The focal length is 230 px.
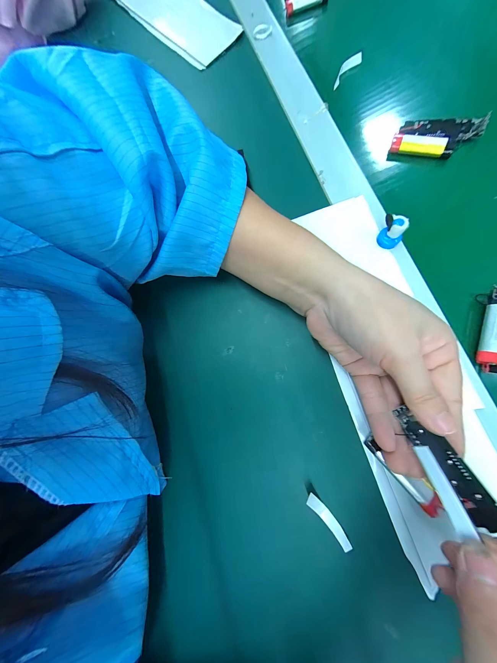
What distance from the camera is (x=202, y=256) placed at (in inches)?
7.55

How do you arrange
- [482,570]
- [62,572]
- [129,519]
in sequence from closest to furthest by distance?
[482,570], [62,572], [129,519]

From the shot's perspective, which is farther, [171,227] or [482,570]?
[171,227]

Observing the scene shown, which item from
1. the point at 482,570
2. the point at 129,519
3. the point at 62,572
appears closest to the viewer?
the point at 482,570

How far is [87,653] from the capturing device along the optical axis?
4.83 inches

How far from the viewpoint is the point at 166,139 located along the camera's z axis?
168 millimetres

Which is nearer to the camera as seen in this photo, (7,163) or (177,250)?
(7,163)

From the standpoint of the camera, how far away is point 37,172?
0.12m

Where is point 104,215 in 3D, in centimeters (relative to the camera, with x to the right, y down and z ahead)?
(-9.3, -7.4, 14.9)

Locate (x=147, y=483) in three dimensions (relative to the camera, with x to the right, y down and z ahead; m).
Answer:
(-0.073, 0.111, 0.169)

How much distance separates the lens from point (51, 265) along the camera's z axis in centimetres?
13.0

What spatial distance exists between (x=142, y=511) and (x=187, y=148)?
0.27m

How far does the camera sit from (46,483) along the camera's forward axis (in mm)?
119

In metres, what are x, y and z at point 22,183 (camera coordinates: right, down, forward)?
(-0.117, -0.077, 0.120)

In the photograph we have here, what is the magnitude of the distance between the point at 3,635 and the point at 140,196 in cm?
23.8

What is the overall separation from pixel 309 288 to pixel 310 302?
10mm

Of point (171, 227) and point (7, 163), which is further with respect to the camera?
point (171, 227)

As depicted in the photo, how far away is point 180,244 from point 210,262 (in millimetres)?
28

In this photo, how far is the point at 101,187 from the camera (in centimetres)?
14.8

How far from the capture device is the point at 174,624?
185mm

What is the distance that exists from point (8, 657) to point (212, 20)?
26.41 inches

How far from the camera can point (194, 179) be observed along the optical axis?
16.2 cm

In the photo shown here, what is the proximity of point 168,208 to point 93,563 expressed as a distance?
0.23 metres
